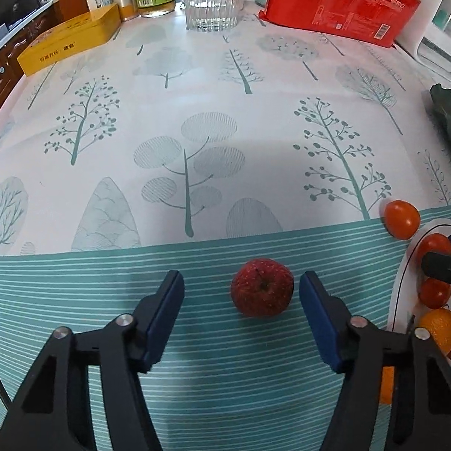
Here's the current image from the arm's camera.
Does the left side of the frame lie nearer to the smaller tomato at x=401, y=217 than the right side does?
No.
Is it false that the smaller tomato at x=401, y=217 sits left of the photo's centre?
Yes.
